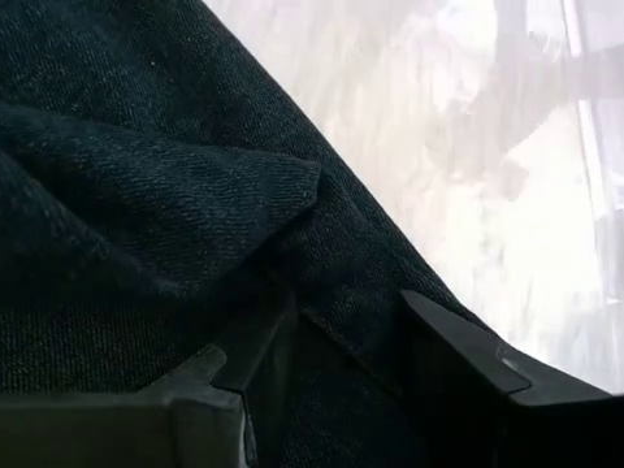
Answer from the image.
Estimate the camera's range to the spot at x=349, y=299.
Roughly 10.3 cm.

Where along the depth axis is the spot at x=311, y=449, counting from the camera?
9.6 cm from the camera.

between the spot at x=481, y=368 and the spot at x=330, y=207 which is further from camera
Farther: the spot at x=330, y=207

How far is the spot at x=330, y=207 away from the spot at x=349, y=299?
Around 2.3 cm, point to point.

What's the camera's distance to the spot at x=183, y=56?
Estimated at 9.8 cm.

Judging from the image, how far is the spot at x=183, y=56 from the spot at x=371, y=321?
About 7.8 cm.

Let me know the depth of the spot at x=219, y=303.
Close to 9.6 cm.

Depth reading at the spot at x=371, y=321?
I'd estimate 10.4 cm.

